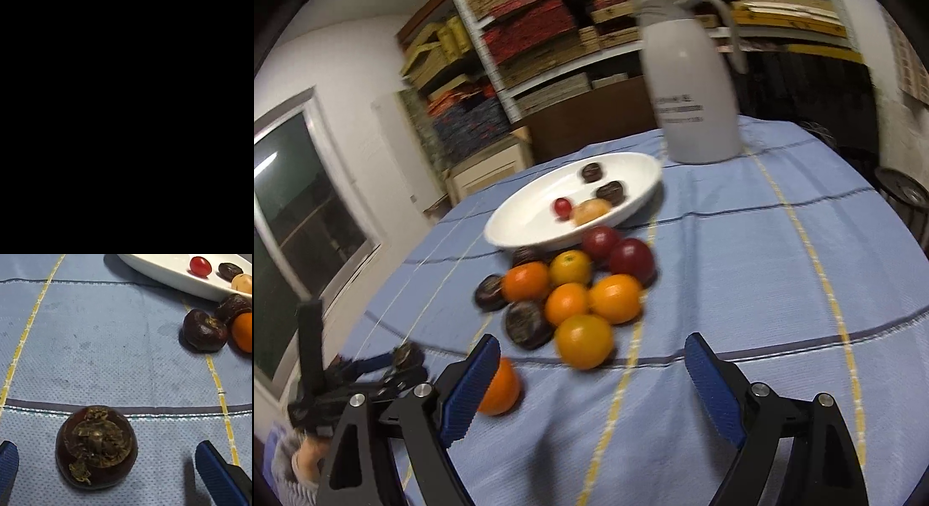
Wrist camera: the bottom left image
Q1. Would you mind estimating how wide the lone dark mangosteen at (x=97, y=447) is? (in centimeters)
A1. Roughly 4.1 centimeters.

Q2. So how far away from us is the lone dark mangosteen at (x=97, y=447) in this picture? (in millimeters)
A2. Around 96 millimeters.

